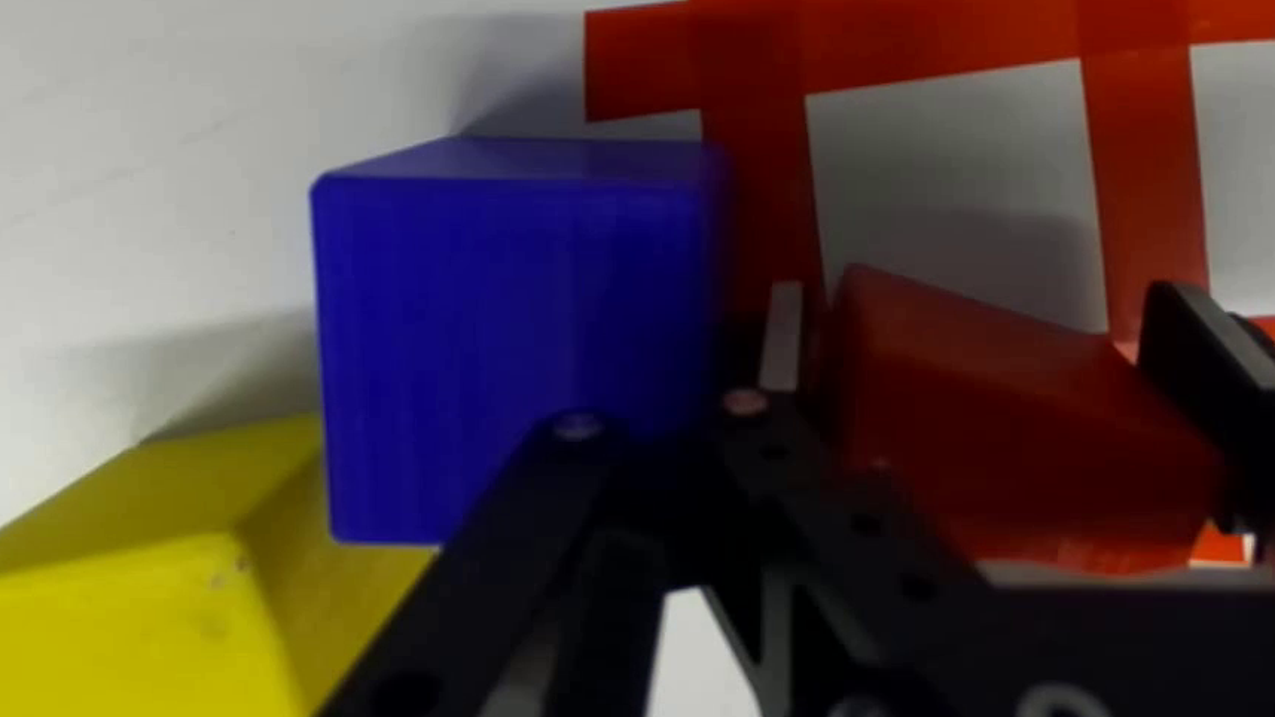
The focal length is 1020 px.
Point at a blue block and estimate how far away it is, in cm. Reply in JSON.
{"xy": [514, 320], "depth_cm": 12.9}
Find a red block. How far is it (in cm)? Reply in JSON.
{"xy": [1019, 452], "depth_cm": 13.4}
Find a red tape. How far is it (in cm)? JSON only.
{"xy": [943, 24], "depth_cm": 17.0}
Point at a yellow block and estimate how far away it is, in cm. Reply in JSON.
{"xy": [97, 631], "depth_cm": 13.7}
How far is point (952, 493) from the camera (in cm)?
13.6
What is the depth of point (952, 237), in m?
0.176
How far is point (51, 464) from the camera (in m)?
0.186
